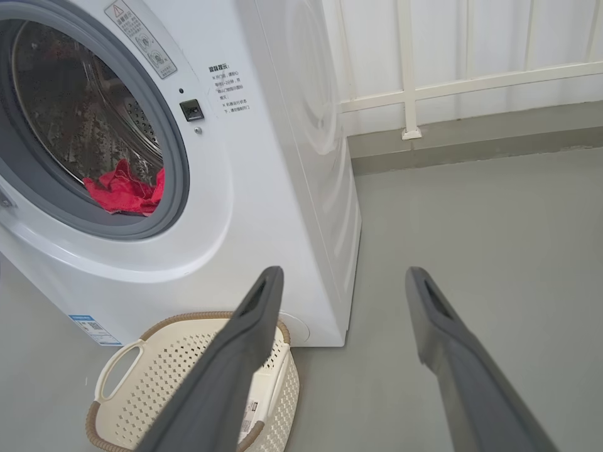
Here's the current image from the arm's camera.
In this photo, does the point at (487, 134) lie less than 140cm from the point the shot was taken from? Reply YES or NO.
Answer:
YES
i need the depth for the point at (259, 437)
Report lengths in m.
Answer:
About 0.35m
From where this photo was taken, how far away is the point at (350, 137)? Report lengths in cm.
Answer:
About 132cm
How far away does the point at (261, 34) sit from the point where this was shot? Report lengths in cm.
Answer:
About 32cm
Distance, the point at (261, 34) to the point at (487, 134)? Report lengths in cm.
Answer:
About 99cm
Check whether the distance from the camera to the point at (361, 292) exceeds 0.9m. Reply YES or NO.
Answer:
NO
